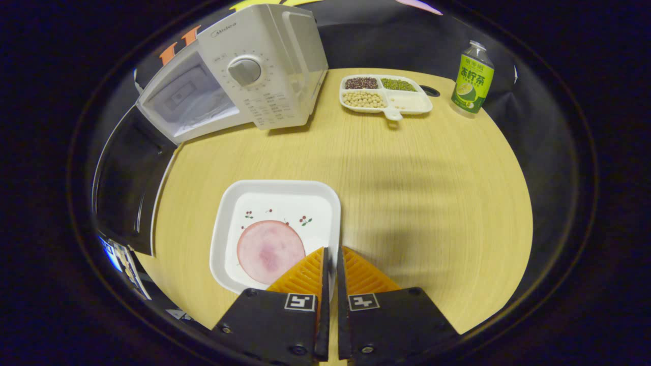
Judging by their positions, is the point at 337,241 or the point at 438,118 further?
the point at 438,118

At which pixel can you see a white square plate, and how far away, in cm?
(277, 203), 17.8 cm

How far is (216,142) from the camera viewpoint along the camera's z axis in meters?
0.270

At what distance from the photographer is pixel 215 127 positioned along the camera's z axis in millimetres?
254

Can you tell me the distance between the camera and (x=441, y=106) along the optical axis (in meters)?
0.211

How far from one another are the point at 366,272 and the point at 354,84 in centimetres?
33.6

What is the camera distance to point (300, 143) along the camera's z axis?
0.218 m

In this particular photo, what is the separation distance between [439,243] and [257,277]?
19.6 cm

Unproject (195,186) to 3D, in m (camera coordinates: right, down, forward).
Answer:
(-0.248, -0.002, 0.227)

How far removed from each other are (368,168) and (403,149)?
0.056 metres

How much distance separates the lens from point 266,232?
0.159 meters

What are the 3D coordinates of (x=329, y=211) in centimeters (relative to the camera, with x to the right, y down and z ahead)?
(0.2, 2.9, 16.4)

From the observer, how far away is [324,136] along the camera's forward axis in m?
0.215

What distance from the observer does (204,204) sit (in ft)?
0.669

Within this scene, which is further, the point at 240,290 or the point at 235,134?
the point at 235,134

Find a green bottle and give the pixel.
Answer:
(473, 76)

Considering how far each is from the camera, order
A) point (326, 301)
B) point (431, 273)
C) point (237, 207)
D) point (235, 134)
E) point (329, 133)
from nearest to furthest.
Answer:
1. point (326, 301)
2. point (431, 273)
3. point (237, 207)
4. point (329, 133)
5. point (235, 134)

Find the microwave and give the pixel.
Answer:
[254, 76]

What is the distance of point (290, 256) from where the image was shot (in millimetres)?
143

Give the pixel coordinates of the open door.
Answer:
(126, 178)

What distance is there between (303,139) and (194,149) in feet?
0.987
